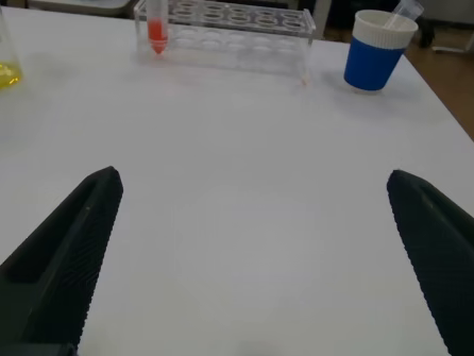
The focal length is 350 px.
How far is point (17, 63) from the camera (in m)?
0.426
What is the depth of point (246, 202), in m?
0.315
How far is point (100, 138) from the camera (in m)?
0.362
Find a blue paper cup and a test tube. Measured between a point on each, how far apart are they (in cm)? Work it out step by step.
Blue paper cup: pixel (378, 44), depth: about 42.9 cm
Test tube: pixel (159, 30), depth: about 46.4 cm
Difference in the image plane: about 28.3 cm
Depth difference = 46.4 - 42.9 = 3.5 cm
Straight-line distance = sqrt(difference in the image plane^2 + depth difference^2) = sqrt(28.3^2 + 3.5^2) = 28.5 cm
